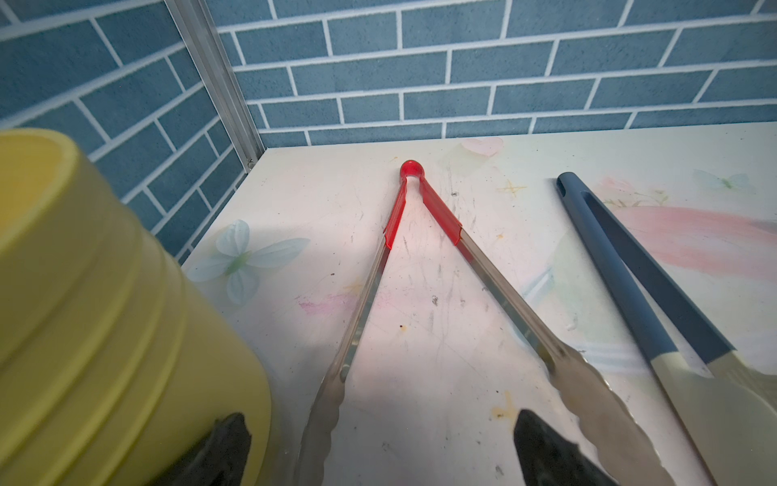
Q1. How far left/right must the TCP travel to sit in line with the yellow cup at x=125, y=365? No need to be exact.
A1. left: 6 cm

Q2. My camera shows the yellow cup at x=125, y=365; should I move up or down in this frame to point straight at it?
A2. up

